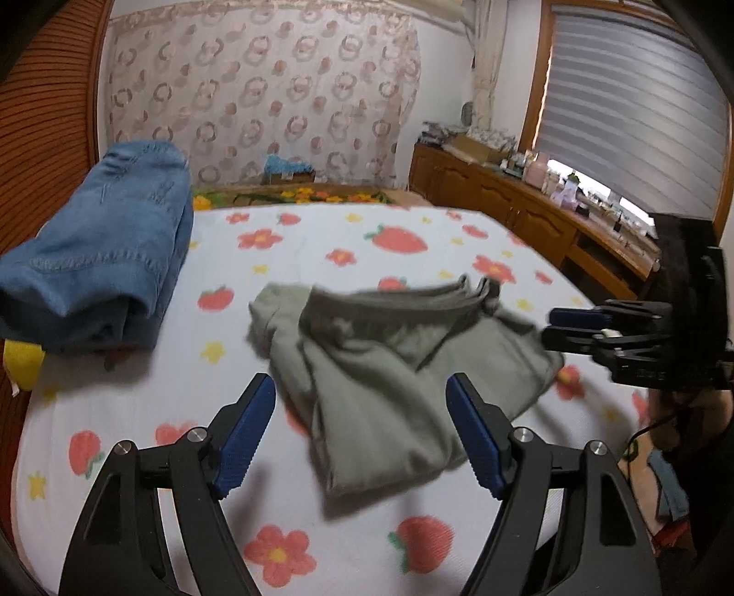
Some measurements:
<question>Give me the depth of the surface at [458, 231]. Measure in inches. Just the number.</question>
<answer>17</answer>
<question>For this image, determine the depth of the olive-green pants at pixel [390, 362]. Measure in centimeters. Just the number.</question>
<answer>16</answer>
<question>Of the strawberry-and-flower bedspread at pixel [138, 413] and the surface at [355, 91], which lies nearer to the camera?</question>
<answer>strawberry-and-flower bedspread at pixel [138, 413]</answer>
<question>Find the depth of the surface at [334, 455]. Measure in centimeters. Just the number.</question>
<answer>12</answer>
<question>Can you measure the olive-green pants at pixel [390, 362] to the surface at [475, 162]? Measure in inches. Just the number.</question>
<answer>74</answer>
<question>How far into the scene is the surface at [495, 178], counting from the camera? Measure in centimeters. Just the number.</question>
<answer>144</answer>
